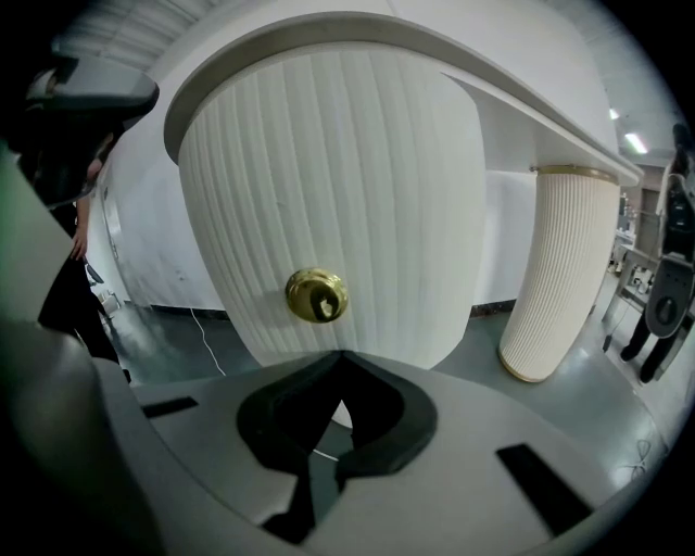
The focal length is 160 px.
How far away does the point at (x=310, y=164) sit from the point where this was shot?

about 2.7 inches

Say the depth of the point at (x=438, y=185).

about 2.9 inches

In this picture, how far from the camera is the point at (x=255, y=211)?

about 3.0 inches

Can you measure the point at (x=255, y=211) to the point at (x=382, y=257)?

about 2.9 inches

